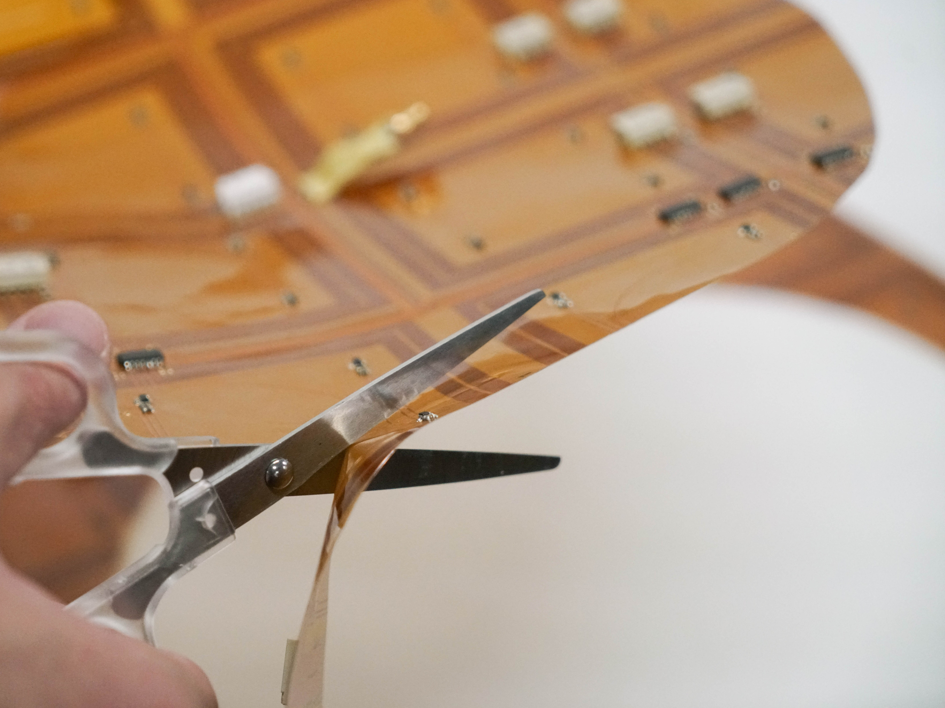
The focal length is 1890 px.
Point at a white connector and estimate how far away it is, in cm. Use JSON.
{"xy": [723, 96], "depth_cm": 56.3}
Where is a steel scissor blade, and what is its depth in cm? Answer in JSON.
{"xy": [388, 474], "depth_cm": 43.9}
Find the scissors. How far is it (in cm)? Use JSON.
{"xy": [212, 464], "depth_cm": 41.6}
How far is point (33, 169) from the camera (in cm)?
56.9
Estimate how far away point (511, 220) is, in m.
0.541
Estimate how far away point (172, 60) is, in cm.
60.3
